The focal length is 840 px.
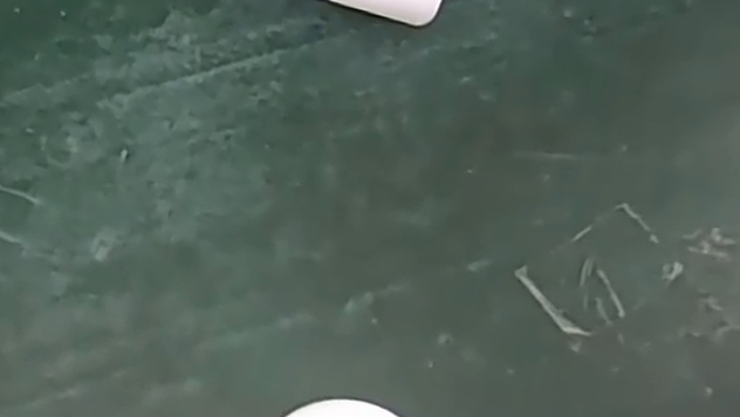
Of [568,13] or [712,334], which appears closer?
[712,334]

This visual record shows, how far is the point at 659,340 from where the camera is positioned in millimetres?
329

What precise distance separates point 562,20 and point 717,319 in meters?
0.139

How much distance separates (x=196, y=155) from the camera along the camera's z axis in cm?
33.1

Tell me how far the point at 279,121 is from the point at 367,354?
0.101 meters

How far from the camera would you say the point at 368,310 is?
12.50 inches

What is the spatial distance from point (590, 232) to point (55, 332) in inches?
8.20

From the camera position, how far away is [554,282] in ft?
1.091

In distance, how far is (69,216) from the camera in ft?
1.027

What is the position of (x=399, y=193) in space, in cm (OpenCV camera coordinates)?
(1.1, -0.6, 33.8)

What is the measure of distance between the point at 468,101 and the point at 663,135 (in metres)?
0.079

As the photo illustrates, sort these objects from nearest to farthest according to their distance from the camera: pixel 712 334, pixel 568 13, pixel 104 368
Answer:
pixel 104 368, pixel 712 334, pixel 568 13

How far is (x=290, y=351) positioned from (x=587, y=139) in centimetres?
15.0

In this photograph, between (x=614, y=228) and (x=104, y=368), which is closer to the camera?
(x=104, y=368)

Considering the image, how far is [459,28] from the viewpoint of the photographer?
0.371 metres

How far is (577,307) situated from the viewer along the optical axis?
1.083 feet

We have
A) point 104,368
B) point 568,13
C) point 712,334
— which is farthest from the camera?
point 568,13

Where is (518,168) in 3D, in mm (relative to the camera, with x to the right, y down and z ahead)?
(58, -16, 349)

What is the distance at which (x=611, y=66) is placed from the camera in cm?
37.4

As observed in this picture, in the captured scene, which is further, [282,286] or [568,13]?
[568,13]

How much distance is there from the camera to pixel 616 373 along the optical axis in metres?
0.322

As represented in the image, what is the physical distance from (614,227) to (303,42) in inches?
5.74

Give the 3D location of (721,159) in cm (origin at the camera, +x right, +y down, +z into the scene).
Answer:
(13.9, -2.0, 36.2)
